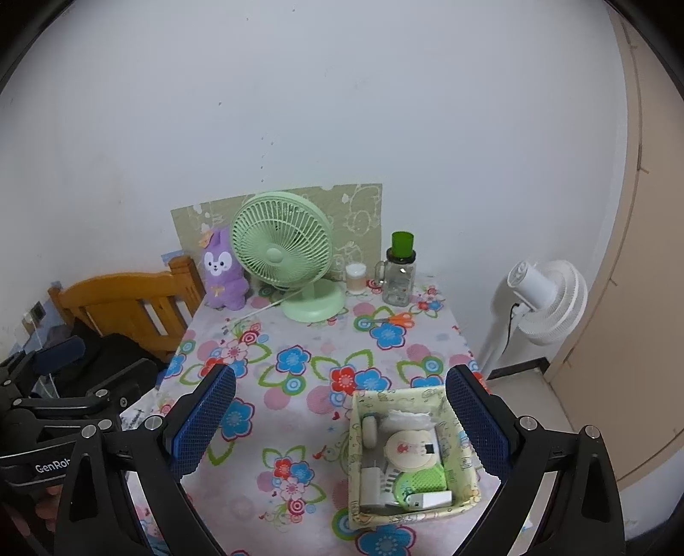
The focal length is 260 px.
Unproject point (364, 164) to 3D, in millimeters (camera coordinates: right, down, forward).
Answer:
(61, -320, 601)

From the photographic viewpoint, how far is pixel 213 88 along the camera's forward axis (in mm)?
446

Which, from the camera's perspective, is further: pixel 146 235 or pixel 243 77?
pixel 146 235

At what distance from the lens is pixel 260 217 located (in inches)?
17.95

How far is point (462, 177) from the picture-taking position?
61.9cm

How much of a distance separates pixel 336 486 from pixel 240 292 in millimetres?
542

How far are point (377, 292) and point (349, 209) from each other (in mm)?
241

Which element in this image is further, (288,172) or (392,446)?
(288,172)

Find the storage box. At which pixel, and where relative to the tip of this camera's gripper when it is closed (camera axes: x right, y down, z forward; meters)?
[411,453], offset (0.104, 0.201, 0.196)

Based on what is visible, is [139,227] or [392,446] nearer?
[392,446]

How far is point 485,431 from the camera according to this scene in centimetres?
7.1

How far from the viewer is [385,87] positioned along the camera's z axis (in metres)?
0.480

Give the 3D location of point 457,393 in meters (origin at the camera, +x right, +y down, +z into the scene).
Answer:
(0.050, 0.043, 0.098)

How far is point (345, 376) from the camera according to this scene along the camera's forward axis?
0.514 metres

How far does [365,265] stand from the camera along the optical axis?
0.711 m

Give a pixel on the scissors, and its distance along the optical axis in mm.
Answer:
(396, 319), 638 mm

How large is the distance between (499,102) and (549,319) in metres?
0.644

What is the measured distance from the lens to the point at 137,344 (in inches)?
34.05

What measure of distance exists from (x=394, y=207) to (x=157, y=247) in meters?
0.737
